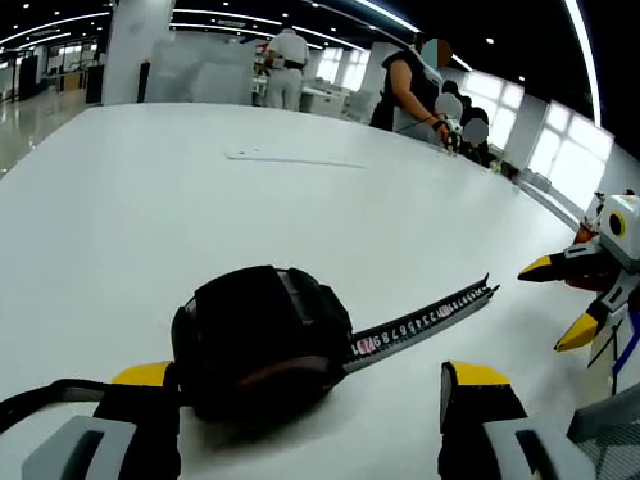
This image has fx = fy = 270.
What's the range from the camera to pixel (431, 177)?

Close to 72.3 cm.

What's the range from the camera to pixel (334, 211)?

Close to 37.2 cm.

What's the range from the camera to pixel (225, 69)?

Close to 90.9 cm.

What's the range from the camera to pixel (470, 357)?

Close to 20.6 cm.

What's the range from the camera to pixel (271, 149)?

Close to 53.5 cm.

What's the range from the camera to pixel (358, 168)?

Close to 57.3 cm.

